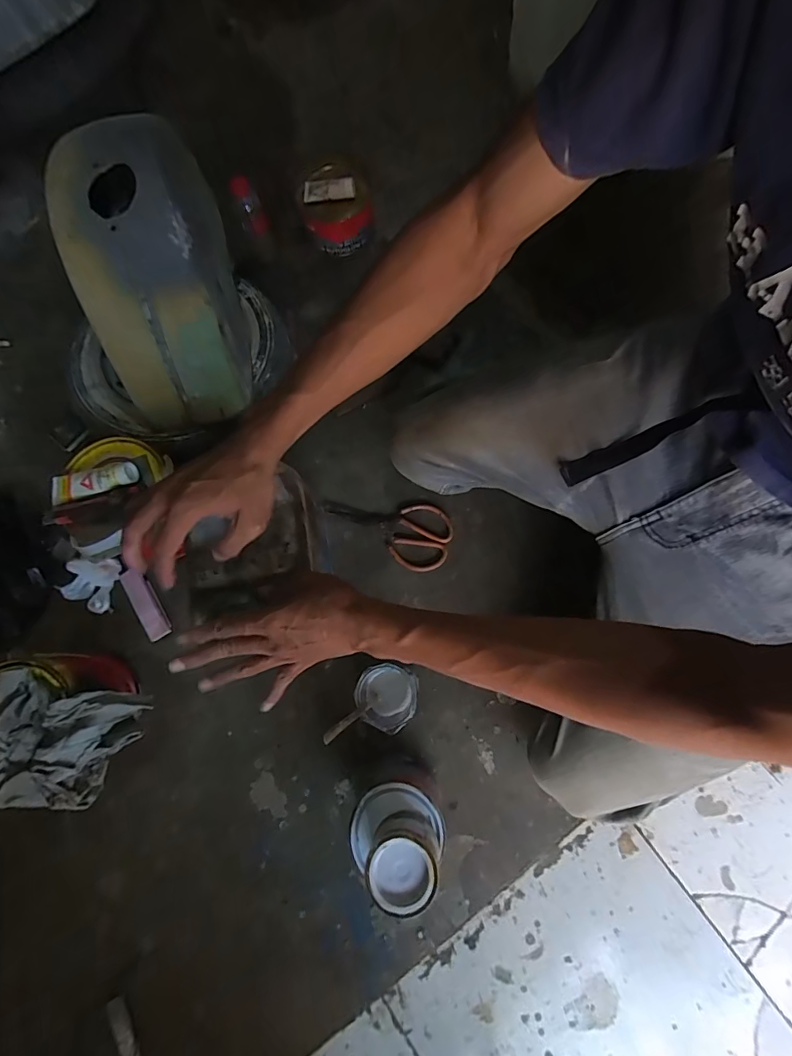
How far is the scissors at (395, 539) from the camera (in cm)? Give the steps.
Edge pixels: (325, 512), (446, 513)
Physical span across the line of sight ≈ 19.5 cm
Apparent span = √((446 - 325)² + (513 - 512)²) = 121 px
Focal length ≈ 450 px
Distance from the camera = focal length × physical span / apparent span = 450 × 19.5 / 121 = 72.5 cm
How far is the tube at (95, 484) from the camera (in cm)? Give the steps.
Edge pixels: (51, 492), (139, 469)
Physical span across the line of sight ≈ 11.8 cm
Apparent span = √((139 - 51)² + (492 - 469)²) = 91 px
Distance from the camera = focal length × physical span / apparent span = 450 × 11.8 / 91 = 58.4 cm
